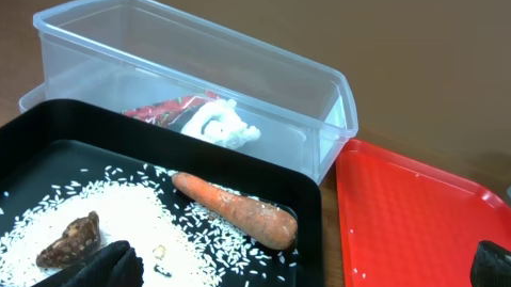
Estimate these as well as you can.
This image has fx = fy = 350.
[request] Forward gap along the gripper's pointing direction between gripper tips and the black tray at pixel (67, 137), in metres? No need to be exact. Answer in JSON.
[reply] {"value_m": 0.23}
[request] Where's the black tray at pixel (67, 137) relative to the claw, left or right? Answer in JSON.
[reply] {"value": "left"}
